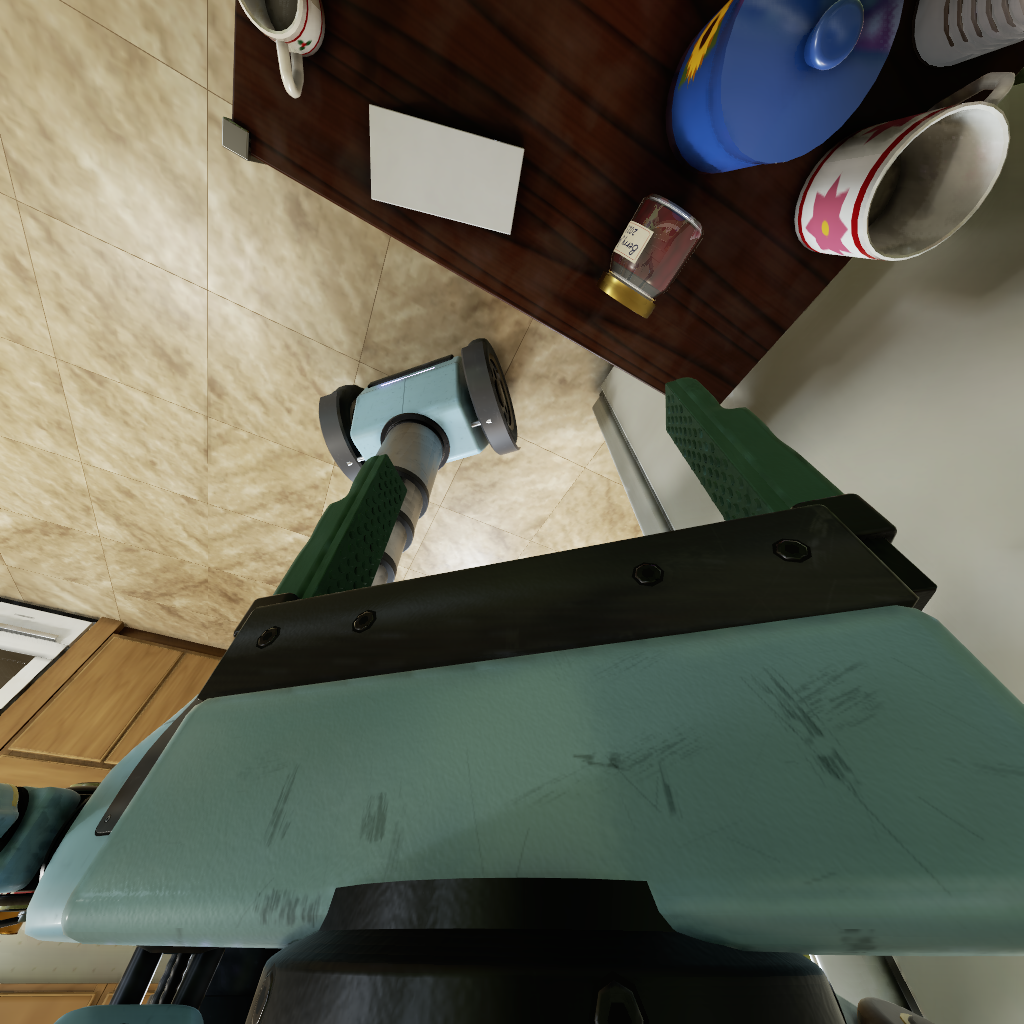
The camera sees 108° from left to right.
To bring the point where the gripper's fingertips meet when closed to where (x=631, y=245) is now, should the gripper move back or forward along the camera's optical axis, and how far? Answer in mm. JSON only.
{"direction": "forward", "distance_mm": 238}

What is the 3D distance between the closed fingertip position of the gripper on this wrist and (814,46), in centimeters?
33.9

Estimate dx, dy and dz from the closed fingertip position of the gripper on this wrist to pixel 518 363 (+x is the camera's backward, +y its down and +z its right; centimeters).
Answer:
(-113.2, -48.6, 1.8)

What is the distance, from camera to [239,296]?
1158 mm

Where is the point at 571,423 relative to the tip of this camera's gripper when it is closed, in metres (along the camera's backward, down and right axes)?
(-1.270, -0.311, 0.224)

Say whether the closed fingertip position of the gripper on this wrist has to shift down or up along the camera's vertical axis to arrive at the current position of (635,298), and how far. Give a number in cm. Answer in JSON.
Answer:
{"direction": "up", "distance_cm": 20.7}

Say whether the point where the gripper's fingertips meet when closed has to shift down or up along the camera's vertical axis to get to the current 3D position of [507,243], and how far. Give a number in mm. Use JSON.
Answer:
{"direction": "up", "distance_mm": 288}

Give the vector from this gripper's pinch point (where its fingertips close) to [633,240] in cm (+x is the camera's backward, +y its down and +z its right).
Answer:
(-23.6, -25.5, 12.3)

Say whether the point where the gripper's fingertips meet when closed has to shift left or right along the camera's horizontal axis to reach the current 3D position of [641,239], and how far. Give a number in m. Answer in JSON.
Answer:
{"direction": "right", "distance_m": 0.129}

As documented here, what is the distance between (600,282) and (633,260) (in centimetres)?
4.3

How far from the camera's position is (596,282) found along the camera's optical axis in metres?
0.460

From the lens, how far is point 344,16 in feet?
1.093

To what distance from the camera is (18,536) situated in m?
1.798

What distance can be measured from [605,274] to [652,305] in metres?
0.064

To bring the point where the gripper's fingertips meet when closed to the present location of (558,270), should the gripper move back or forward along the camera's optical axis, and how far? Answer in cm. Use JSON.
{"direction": "forward", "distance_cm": 30.3}

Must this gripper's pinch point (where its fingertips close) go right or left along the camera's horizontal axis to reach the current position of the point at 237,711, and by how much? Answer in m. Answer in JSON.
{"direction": "left", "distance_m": 0.048}

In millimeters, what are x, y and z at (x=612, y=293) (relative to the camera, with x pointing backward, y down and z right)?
(-412, -243, 112)

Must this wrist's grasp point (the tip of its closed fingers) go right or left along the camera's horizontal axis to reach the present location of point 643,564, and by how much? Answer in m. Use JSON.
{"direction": "right", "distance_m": 0.017}

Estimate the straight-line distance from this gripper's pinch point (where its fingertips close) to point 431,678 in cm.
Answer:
11.0

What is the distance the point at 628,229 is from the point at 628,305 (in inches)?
2.88
